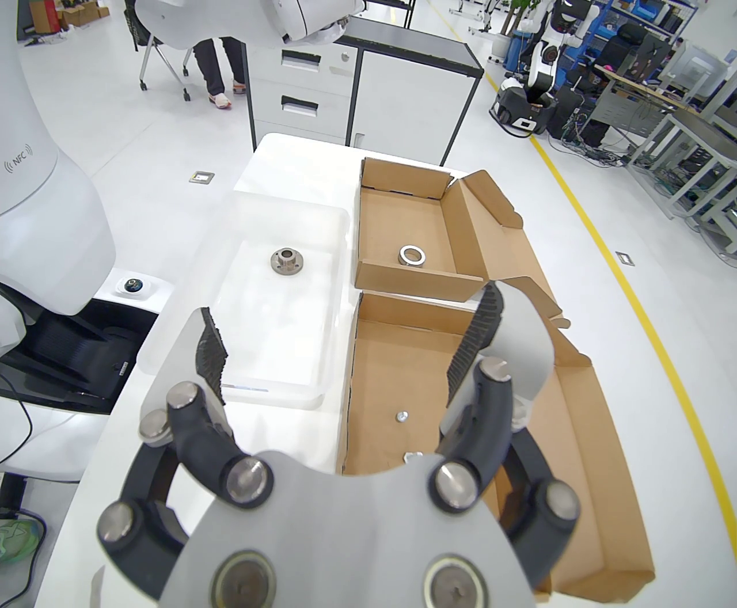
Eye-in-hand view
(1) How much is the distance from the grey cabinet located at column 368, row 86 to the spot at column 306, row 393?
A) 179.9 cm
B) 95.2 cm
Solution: B
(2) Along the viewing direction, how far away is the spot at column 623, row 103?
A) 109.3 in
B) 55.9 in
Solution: A
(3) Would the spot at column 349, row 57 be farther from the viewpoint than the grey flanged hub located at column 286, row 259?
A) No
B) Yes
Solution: B
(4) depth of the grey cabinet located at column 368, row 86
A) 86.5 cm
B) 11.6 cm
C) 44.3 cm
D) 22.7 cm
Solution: A
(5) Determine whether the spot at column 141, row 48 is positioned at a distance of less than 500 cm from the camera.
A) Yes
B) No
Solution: A
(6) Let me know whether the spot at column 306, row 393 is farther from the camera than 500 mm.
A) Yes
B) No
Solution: B
